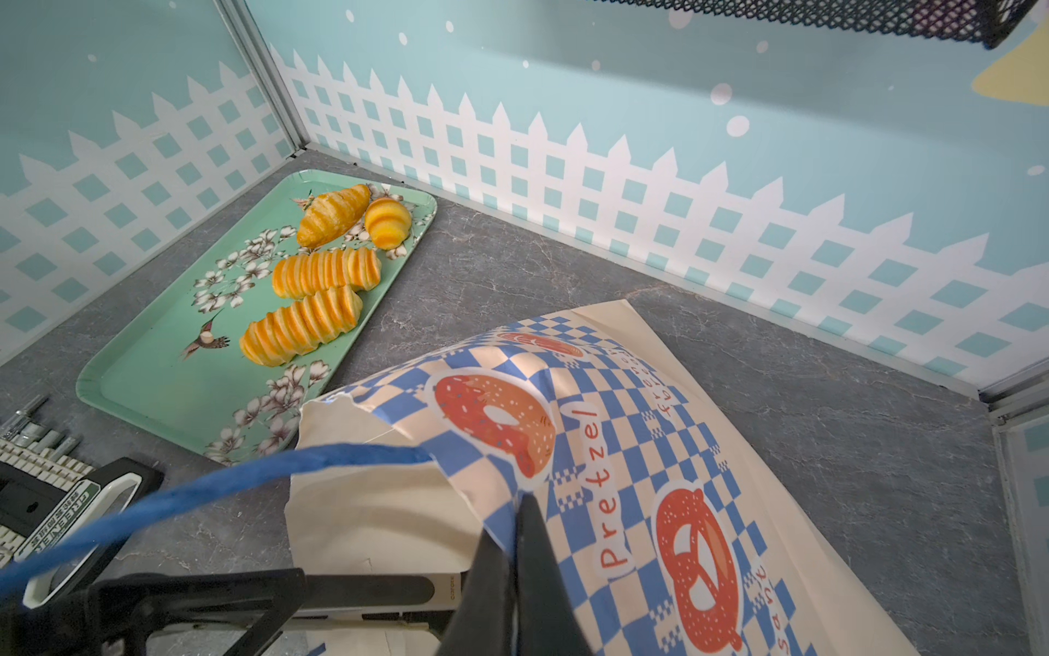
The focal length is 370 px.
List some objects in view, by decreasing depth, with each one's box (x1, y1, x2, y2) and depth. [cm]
yellow bread roll: [297, 184, 371, 248]; 57.0 cm
yellow bread roll: [364, 198, 411, 250]; 56.3 cm
yellow bread roll: [272, 248, 381, 298]; 50.2 cm
green floral tray: [76, 170, 437, 465]; 46.8 cm
yellow bread roll: [240, 286, 363, 367]; 45.1 cm

